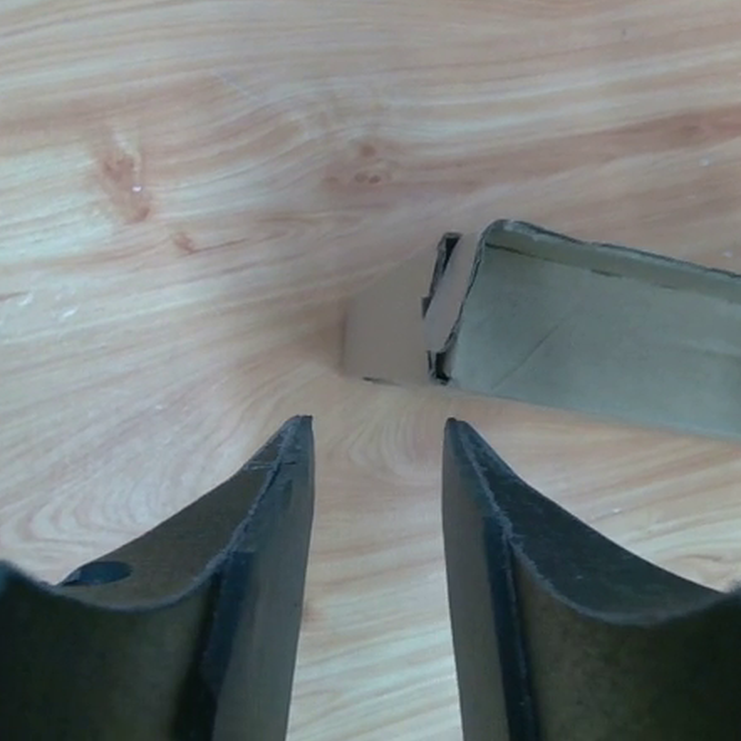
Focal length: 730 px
<question>State whether the paper box at <733, 349> appears left or right of the gripper.</question>
<answer>Right</answer>
<question>fingertips to the paper box at <733, 349>, forward component along the tool axis only?</question>
<answer>Approx. 1.7 centimetres</answer>
